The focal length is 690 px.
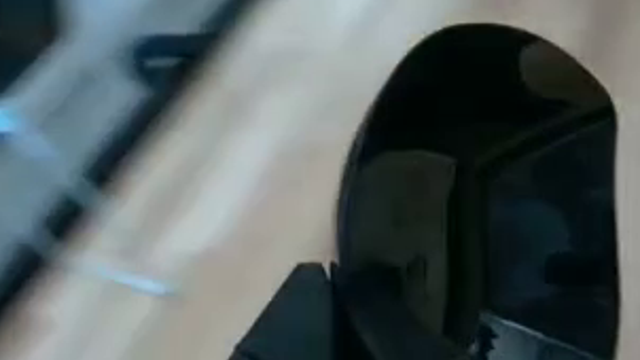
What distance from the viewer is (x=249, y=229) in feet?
1.375

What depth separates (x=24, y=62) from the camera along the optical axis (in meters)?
0.325

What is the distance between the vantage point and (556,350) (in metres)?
0.145

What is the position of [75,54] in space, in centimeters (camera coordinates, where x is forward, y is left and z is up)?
(33.3, 12.2, 6.2)

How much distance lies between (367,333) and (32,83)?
28.0 cm

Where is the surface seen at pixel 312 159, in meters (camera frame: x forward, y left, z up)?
(0.444, 0.006, 0.013)

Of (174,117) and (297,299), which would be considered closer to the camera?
(297,299)

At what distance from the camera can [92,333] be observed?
1.343 feet

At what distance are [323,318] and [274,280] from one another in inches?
11.74

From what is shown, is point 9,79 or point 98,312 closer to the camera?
point 9,79

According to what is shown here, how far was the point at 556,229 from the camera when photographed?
0.150m

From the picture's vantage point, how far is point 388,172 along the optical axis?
0.129 meters

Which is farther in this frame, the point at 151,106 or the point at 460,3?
the point at 151,106

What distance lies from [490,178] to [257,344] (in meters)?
0.083

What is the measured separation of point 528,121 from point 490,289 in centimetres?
3.6

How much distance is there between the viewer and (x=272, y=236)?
1.338ft

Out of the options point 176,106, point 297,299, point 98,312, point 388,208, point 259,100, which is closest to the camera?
point 297,299

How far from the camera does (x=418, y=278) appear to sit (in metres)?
0.130

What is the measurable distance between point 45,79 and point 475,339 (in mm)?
256

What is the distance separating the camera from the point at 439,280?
13.6 centimetres

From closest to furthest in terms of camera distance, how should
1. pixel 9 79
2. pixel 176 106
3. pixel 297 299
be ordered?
pixel 297 299, pixel 9 79, pixel 176 106

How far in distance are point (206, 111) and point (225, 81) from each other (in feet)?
0.122

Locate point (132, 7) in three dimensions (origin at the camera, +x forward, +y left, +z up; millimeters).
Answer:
(360, 100, 92)
